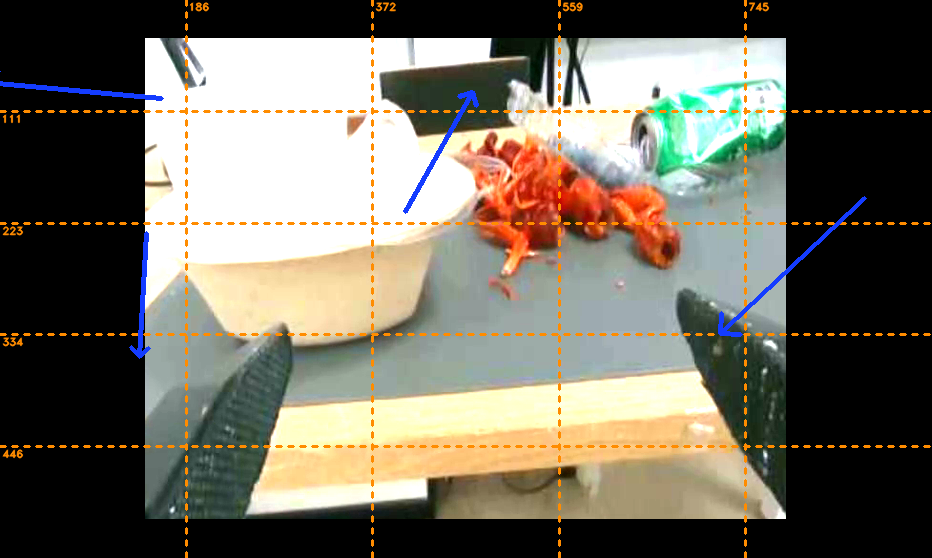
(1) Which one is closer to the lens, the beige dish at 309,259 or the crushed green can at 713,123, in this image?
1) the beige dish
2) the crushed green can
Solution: 1
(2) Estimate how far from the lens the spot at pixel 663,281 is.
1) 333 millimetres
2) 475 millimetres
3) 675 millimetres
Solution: 1
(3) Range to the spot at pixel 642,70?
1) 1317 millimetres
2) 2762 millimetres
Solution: 2
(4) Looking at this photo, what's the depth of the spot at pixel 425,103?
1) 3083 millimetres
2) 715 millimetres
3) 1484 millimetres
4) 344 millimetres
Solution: 2
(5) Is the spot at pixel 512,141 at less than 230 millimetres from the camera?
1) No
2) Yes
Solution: 1
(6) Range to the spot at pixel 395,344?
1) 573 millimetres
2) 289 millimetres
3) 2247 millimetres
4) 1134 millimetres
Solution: 2
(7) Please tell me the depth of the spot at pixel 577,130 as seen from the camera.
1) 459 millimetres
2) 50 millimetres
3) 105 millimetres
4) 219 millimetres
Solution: 1
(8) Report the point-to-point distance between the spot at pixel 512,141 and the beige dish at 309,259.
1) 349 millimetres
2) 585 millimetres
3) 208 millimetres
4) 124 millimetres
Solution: 1
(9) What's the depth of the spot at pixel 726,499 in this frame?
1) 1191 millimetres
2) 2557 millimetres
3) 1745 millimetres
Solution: 1
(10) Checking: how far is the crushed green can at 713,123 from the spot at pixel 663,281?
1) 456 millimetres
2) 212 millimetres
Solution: 2
